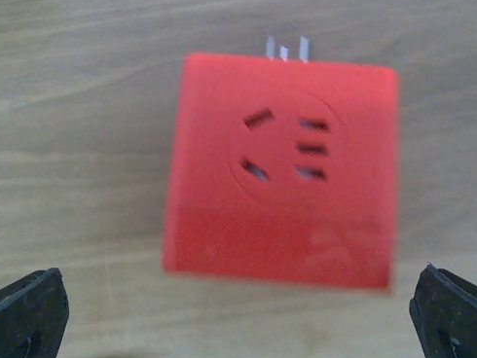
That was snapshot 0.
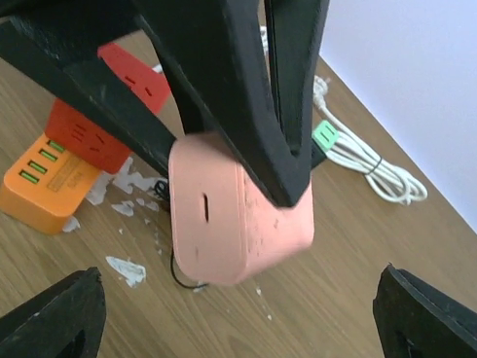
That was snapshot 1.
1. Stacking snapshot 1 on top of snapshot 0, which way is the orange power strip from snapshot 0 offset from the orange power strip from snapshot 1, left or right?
Right
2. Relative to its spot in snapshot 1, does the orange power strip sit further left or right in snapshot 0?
Right
